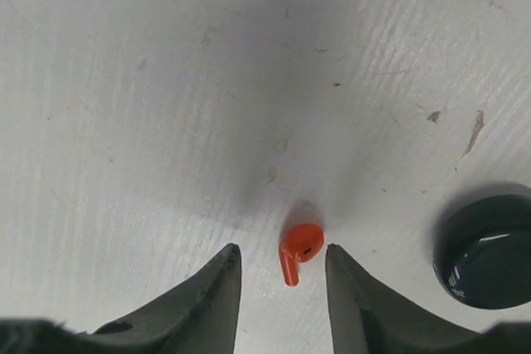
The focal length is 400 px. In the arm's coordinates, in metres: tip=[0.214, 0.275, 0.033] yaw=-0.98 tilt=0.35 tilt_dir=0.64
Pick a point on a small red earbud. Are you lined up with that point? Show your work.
Small red earbud: pixel (303, 240)
Going straight down, the gripper lands at: (284, 235)
Gap right in the picture ≈ 0.008 m
Gap up in the picture ≈ -0.001 m
Picture right, in the arm's axes = (cos(yaw), sin(yaw)) = (cos(-0.98), sin(-0.98)) = (0.557, -0.830)
Picture up, in the arm's axes = (-sin(yaw), cos(yaw)) = (0.830, 0.557)
Move = gap right * picture right + gap up * picture up = 0.008 * (0.557, -0.830) + (-0.001) * (0.830, 0.557) = (0.004, -0.007) m
Goal = tip + move = (0.214, 0.275) + (0.004, -0.007) = (0.218, 0.268) m
Distance to move = sqrt(0.004^2 + (-0.007)^2) = 0.008 m
Lined up (within 0.02 m)? 0.008 < 0.02, so yes
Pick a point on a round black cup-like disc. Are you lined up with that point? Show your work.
Round black cup-like disc: pixel (503, 249)
Going straight down, the gripper lands at: (284, 235)
Gap right in the picture ≈ 0.079 m
Gap up in the picture ≈ 0.006 m (measured in the arm's xy plane; from this camera angle, the point appears below the landing spot)
Picture right, in the arm's axes = (cos(yaw), sin(yaw)) = (cos(-0.98), sin(-0.98)) = (0.557, -0.830)
Picture up, in the arm's axes = (-sin(yaw), cos(yaw)) = (0.830, 0.557)
Move = gap right * picture right + gap up * picture up = 0.079 * (0.557, -0.830) + 0.006 * (0.830, 0.557) = (0.049, -0.062) m
Goal = tip + move = (0.214, 0.275) + (0.049, -0.062) = (0.263, 0.213) m
Distance to move = sqrt(0.049^2 + (-0.062)^2) = 0.079 m
Lined up (within 0.02 m)? 0.079 >= 0.02, so no
